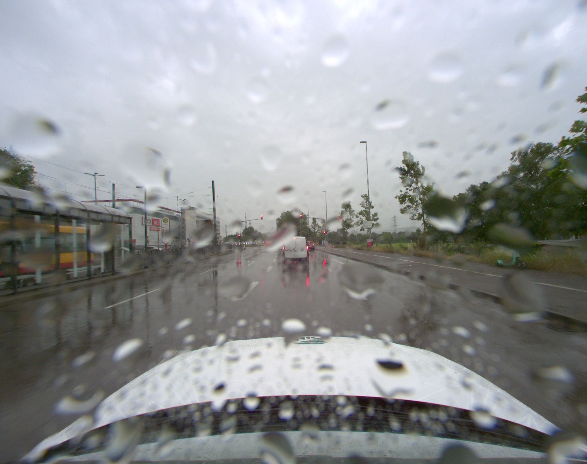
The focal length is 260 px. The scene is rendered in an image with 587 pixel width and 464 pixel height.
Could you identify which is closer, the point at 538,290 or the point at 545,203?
the point at 538,290

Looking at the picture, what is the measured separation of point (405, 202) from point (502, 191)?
28.4 m

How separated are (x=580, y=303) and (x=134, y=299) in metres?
10.4

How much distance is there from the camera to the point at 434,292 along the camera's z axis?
6911mm

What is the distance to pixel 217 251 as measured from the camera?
95.3 ft

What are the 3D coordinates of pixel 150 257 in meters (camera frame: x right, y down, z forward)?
(-8.16, 1.48, 14.83)

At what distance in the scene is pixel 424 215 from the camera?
1901cm

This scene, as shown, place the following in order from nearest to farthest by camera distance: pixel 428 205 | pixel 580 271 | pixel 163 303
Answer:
pixel 580 271 < pixel 163 303 < pixel 428 205

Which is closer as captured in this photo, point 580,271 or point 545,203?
point 580,271

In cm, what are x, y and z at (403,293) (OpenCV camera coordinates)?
(307, 169, 696)

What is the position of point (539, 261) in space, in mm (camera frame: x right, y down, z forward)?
(9140, 1087, 9126)

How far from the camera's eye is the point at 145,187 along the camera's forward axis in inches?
588

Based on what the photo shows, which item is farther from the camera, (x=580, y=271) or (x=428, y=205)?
(x=428, y=205)

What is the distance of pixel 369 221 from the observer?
2832 centimetres

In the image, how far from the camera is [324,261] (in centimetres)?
5046

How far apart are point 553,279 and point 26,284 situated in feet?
53.2

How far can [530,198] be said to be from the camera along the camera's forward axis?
35.6 m

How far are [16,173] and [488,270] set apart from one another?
5313 centimetres

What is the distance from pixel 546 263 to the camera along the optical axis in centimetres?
886

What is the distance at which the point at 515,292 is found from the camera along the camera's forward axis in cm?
615

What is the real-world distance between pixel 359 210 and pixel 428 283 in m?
26.3

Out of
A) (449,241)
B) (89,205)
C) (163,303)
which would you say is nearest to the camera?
(89,205)

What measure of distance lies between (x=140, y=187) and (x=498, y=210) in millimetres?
45590
